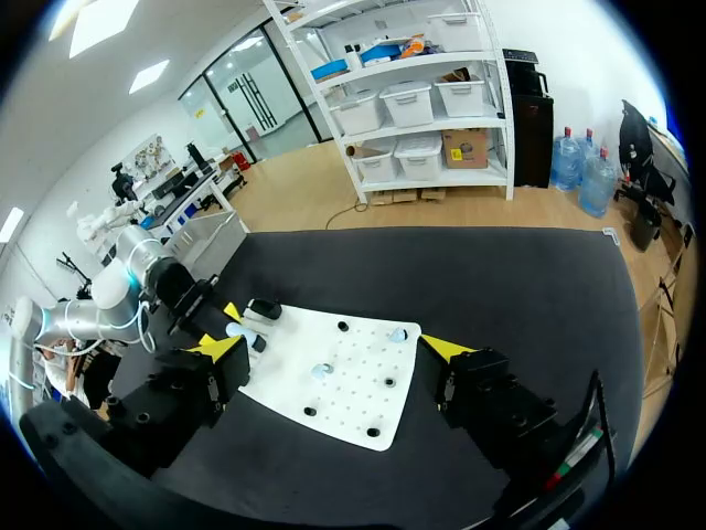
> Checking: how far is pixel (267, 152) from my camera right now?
155.1 in
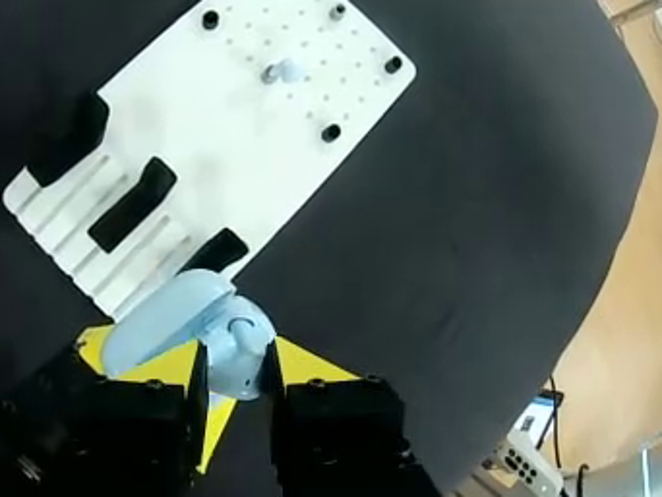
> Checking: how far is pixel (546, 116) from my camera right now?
14.5 in
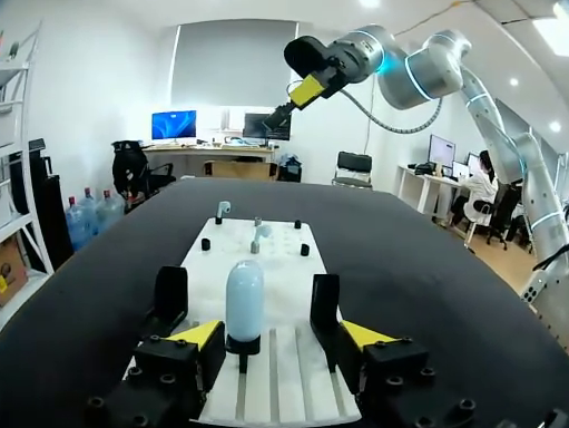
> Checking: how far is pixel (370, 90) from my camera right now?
98.8 in
